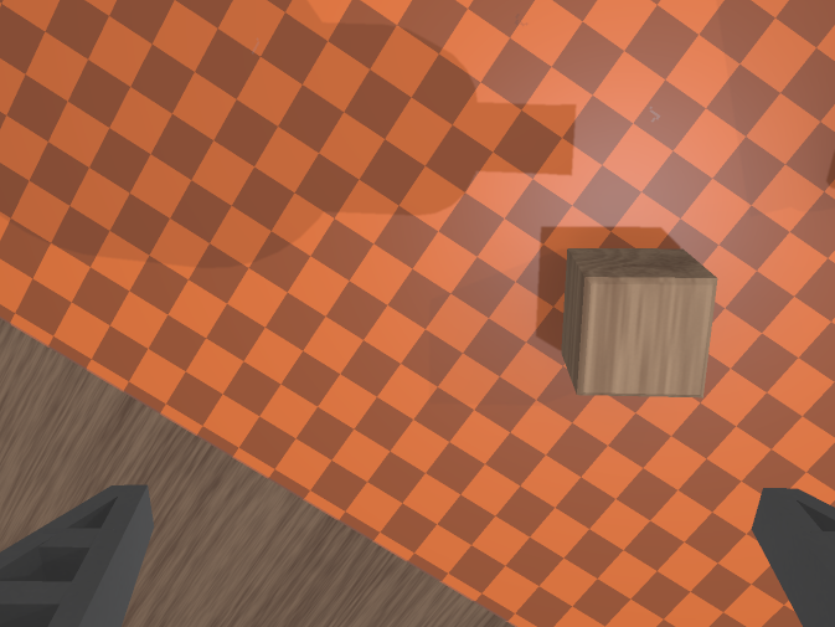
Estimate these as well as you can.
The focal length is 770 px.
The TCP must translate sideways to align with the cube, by 5.6 centimeters right.
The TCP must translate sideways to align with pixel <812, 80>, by 10.7 centimeters right.
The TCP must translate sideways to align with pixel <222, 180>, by 5.7 centimeters left.
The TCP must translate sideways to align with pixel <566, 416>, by 4.9 centimeters right.
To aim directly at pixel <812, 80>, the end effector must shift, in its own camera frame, up.
